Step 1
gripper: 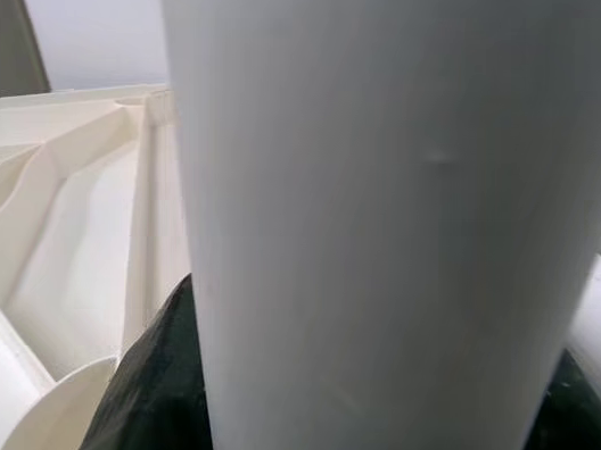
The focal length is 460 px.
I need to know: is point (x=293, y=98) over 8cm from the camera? No.
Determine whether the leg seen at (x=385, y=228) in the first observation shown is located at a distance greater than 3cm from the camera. Yes.
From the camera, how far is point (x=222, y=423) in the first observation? Approximately 6.1cm.
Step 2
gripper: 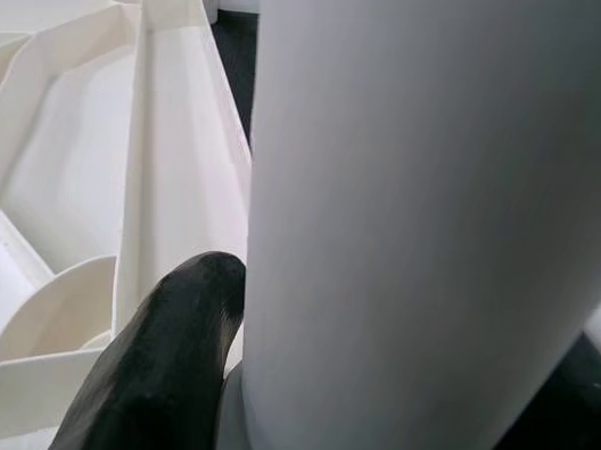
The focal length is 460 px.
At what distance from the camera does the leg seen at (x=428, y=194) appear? Approximately 4.6cm.
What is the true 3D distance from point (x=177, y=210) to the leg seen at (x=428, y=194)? Approximately 16.5cm.
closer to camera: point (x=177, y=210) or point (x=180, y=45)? Point (x=177, y=210).
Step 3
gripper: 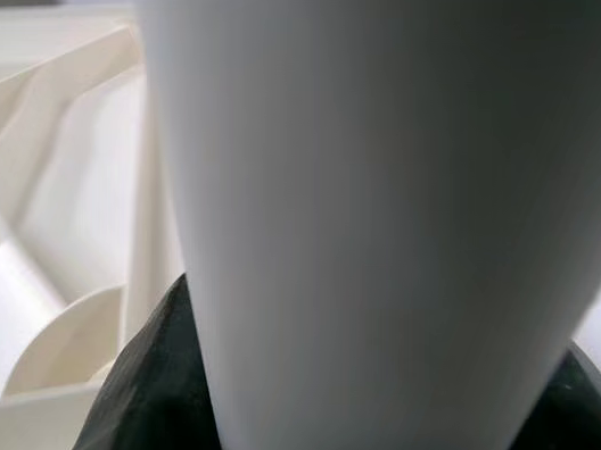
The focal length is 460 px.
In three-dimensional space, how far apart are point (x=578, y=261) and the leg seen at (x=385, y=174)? Approximately 2.7cm.
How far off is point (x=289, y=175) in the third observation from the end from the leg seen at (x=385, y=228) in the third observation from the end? Approximately 1.2cm.
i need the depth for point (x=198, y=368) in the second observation Approximately 6.2cm.
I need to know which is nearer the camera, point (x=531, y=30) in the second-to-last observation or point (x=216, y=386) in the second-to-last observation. Point (x=531, y=30) in the second-to-last observation.
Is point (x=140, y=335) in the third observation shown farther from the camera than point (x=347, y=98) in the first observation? Yes.
